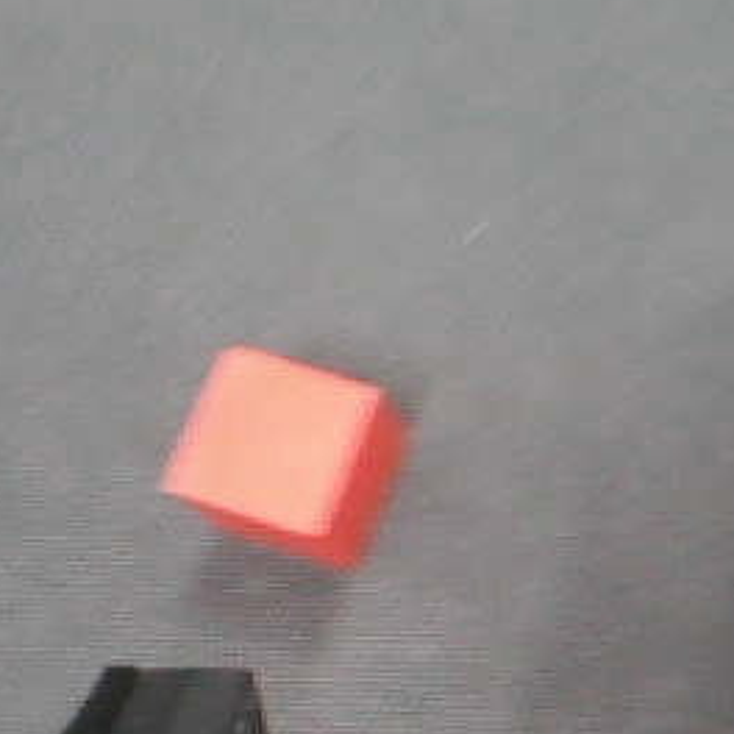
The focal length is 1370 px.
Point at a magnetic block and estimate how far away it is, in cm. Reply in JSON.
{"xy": [293, 449], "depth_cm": 29.6}
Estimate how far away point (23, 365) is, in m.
0.348
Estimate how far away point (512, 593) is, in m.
0.318
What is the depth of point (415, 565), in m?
0.322
